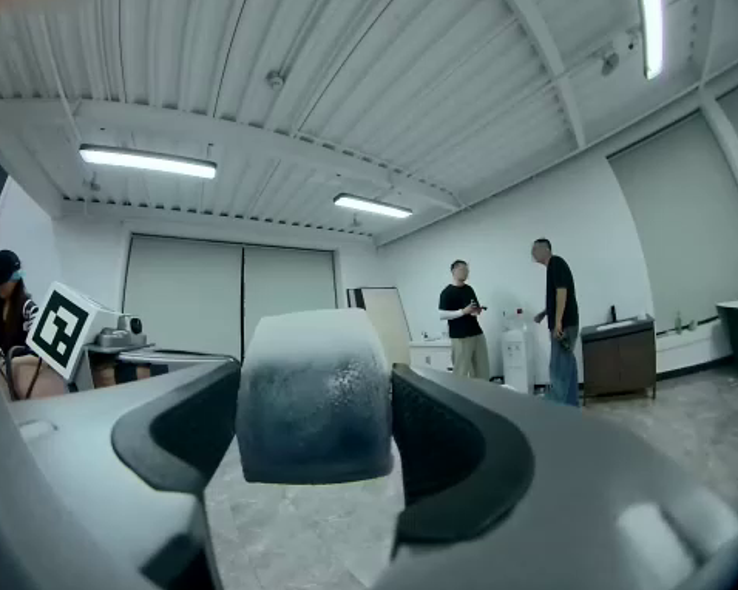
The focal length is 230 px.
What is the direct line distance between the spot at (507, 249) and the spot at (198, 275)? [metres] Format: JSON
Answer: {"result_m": 4.741}
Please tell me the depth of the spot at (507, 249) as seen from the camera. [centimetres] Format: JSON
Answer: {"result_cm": 332.5}
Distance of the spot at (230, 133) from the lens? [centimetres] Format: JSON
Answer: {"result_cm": 139.9}
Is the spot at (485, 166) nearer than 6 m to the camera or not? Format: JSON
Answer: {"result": true}
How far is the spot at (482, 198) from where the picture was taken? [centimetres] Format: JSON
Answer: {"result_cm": 332.0}
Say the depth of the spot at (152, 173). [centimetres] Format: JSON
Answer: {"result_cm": 167.6}
